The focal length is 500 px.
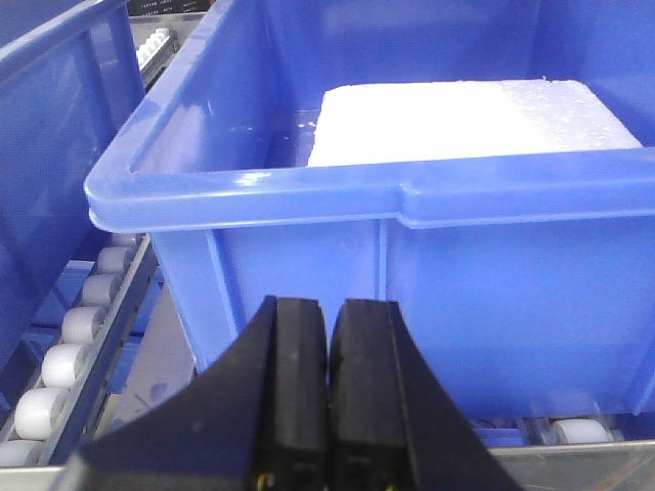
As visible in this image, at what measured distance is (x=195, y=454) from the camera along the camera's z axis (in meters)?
0.065

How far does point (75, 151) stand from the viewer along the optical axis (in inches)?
16.74

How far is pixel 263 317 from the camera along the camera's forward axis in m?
0.106

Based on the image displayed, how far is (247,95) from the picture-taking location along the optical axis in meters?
0.443

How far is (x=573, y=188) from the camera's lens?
16.2 centimetres

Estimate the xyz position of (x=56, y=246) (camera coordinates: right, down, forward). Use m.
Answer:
(-0.204, 0.018, 0.402)

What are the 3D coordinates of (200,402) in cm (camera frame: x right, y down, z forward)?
(-1.8, 2.7, 7.7)

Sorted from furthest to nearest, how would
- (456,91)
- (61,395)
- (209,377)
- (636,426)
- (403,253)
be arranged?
(456,91) > (61,395) > (636,426) > (403,253) > (209,377)

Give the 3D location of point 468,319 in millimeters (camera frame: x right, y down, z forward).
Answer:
(69, 44, 232)

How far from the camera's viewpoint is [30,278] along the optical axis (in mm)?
366

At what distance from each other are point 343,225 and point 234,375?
11.3 centimetres

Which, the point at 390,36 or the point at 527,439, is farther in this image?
the point at 390,36

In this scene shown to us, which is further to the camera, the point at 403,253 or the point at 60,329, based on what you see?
the point at 60,329

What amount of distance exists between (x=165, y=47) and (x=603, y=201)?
0.938m

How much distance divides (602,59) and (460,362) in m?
0.343

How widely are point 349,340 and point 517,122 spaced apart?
363mm

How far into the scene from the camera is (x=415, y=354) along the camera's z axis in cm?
9.7

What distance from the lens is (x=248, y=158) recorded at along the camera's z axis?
443 mm

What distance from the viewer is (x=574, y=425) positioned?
0.906ft

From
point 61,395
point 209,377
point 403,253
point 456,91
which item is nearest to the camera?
point 209,377

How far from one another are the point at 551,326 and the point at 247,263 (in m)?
0.143

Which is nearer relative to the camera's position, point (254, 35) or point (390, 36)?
point (254, 35)

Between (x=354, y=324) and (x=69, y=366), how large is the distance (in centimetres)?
29.1
